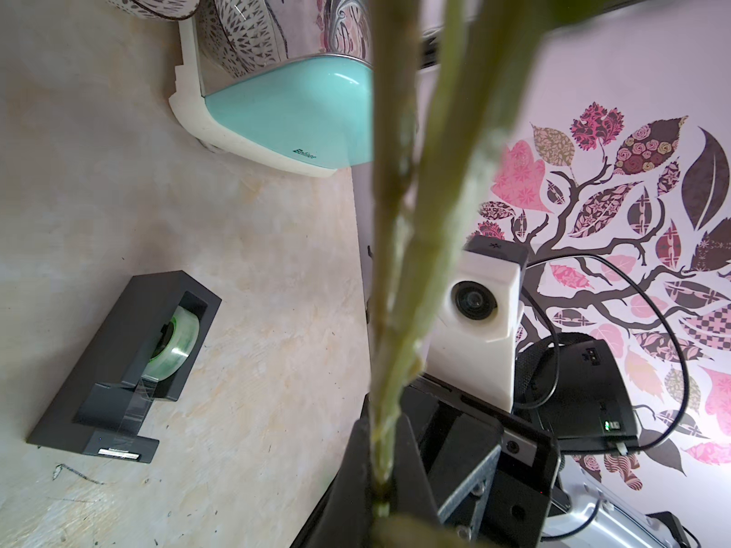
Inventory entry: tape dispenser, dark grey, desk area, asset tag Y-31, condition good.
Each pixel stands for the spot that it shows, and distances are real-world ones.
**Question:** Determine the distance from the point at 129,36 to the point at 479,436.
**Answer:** 37.8 cm

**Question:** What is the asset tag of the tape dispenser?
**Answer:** The tape dispenser's asset tag is Y-31.

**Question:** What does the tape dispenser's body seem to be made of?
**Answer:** It seems to be made of dark plastic.

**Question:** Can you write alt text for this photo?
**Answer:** A sideways view of a tabletop with a tape dispenser, a turquoise-fronted container and some devices, beside a wall decorated with a pink leafy tree.

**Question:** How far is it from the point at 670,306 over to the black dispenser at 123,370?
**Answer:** 80.1 cm

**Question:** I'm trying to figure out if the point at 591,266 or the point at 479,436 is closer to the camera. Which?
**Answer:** the point at 479,436

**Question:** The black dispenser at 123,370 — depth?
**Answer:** 19.7 cm

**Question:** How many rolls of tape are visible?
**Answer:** Just one

